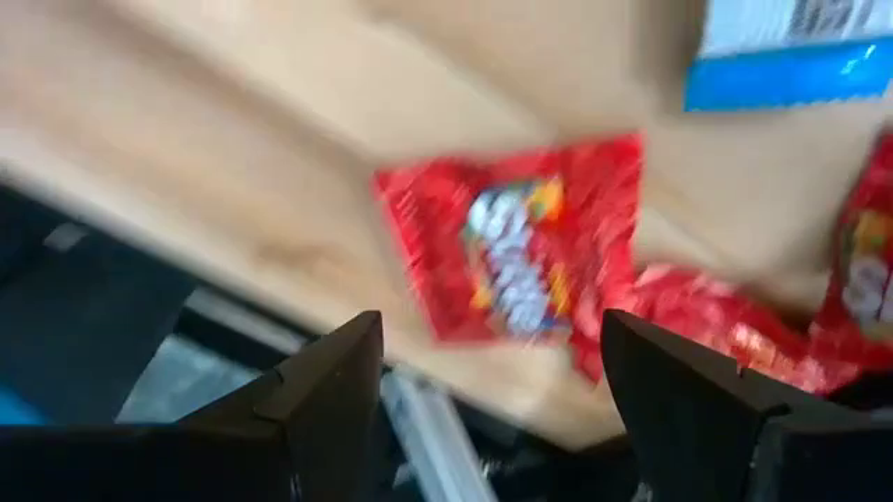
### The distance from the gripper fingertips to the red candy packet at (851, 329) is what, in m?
0.098

